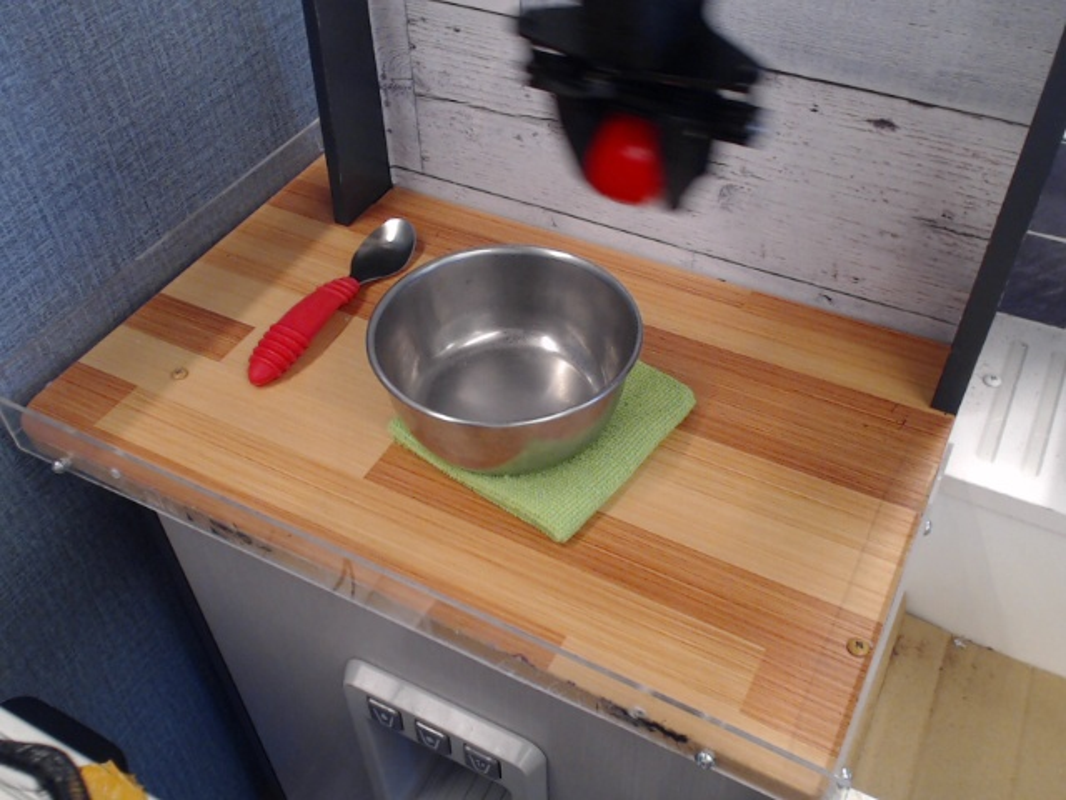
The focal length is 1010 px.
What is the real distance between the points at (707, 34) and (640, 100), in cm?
3.4
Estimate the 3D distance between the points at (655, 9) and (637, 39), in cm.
1.2
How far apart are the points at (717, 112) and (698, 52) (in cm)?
2.2
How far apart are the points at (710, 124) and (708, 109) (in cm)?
0.5
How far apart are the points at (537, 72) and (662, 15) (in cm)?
6.5
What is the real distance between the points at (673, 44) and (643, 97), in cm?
2.3
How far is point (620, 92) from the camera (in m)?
0.379
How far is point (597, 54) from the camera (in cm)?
36.0
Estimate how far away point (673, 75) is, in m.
0.350
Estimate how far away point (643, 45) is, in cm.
34.6
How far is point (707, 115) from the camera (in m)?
0.363
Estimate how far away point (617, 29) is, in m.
0.345
